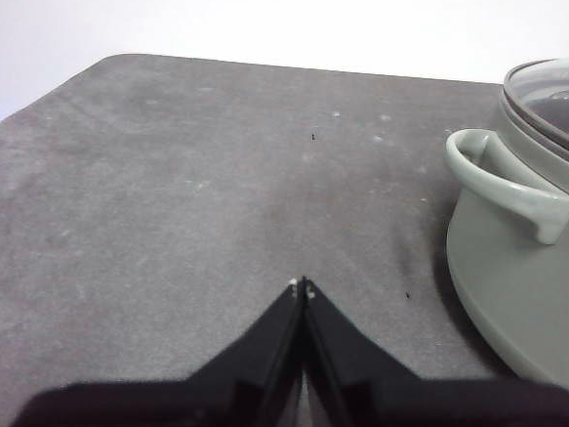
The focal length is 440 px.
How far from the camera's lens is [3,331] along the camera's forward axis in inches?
10.58

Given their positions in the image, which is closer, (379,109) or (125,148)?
(125,148)

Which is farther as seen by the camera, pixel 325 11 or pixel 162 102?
pixel 325 11

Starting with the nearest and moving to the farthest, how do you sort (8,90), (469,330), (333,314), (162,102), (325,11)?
(333,314), (469,330), (162,102), (325,11), (8,90)

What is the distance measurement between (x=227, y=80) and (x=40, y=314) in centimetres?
47.4

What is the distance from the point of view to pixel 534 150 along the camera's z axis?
0.674 ft

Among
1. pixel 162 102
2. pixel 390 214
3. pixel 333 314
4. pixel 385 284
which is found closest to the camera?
pixel 333 314

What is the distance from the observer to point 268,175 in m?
0.435

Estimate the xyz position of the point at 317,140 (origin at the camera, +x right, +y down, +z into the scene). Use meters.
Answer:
(0.038, -0.084, 0.507)

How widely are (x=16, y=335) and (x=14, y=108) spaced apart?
2.247 ft

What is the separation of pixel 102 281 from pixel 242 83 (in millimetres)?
432

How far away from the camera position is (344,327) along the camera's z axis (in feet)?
0.324

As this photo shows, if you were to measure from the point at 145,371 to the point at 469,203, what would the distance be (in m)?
0.210

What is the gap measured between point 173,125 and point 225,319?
30.7 cm

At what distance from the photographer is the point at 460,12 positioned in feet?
2.208

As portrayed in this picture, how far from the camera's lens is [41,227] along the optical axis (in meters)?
0.353

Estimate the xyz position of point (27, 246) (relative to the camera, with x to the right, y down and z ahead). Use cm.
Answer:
(-18.7, 2.4, 33.3)

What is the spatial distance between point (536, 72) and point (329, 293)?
202 millimetres

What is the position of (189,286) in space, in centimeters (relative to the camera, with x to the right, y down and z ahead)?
(-6.4, 5.0, 30.4)

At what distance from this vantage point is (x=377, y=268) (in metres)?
0.329

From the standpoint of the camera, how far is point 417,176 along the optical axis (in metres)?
0.445

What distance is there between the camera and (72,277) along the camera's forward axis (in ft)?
1.011

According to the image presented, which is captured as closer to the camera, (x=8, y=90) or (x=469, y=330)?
(x=469, y=330)
